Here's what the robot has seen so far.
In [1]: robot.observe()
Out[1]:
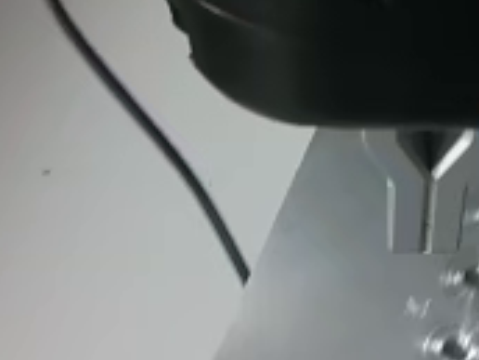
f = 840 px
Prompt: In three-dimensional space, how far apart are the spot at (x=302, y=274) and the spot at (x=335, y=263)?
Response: 0.009 m.

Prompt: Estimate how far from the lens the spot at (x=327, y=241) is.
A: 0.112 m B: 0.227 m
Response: B

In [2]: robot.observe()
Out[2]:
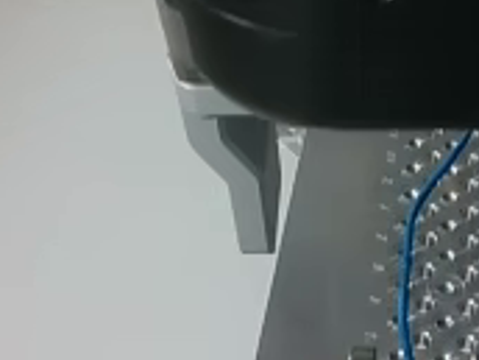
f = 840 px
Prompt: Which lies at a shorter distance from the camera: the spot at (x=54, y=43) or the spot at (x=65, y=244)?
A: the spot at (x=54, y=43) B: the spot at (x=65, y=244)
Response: B

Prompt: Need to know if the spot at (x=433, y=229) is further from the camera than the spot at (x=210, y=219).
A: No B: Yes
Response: A

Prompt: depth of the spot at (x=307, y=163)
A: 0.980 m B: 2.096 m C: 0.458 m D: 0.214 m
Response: C

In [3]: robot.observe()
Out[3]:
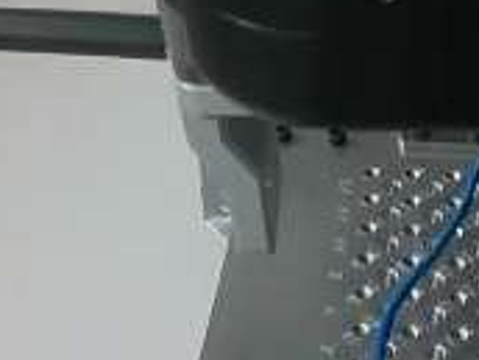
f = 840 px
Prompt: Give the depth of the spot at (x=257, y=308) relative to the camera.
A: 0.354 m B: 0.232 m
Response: A

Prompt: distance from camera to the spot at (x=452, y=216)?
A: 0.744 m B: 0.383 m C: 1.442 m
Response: B

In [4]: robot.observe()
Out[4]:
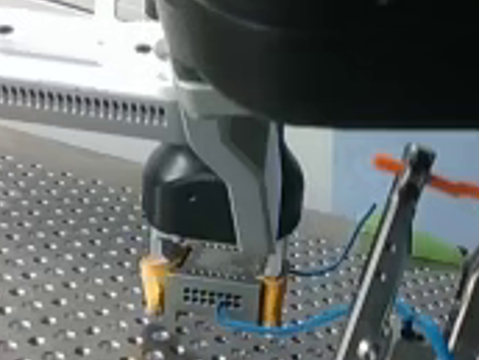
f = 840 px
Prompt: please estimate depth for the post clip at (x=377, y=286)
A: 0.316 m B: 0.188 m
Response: B

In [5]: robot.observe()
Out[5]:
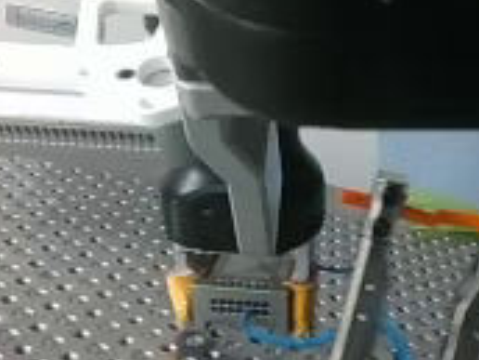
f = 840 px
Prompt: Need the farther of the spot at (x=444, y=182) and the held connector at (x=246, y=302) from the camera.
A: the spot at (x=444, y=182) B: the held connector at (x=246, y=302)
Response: A

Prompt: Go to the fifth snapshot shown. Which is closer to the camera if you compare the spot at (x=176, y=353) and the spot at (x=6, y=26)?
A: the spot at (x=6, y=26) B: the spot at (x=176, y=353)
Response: B

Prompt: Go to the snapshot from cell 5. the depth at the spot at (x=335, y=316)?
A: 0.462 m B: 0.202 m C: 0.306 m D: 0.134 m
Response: A

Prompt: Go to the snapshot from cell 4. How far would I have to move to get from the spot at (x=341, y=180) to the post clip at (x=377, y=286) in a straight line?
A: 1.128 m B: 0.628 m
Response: B

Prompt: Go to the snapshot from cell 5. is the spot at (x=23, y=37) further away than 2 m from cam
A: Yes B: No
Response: B

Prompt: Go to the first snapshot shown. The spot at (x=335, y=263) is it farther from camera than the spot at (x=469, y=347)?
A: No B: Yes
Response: B

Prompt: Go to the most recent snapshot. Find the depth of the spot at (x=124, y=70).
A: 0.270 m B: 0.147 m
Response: A

